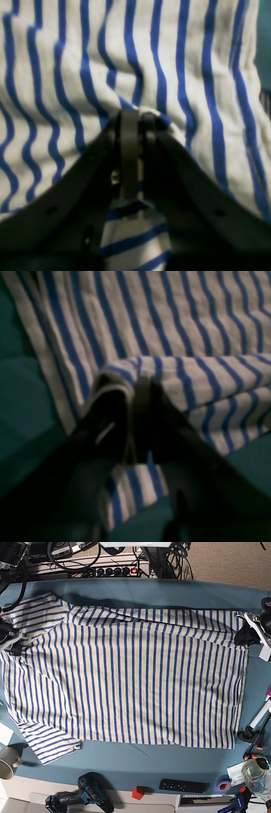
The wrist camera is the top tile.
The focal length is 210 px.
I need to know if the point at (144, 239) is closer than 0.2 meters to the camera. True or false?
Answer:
true
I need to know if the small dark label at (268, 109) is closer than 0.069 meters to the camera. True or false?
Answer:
false
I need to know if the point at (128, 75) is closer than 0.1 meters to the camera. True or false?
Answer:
false
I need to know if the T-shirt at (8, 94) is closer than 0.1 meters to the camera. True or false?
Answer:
false
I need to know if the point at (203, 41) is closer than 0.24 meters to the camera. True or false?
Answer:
true
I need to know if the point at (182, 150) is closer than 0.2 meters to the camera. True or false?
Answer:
true
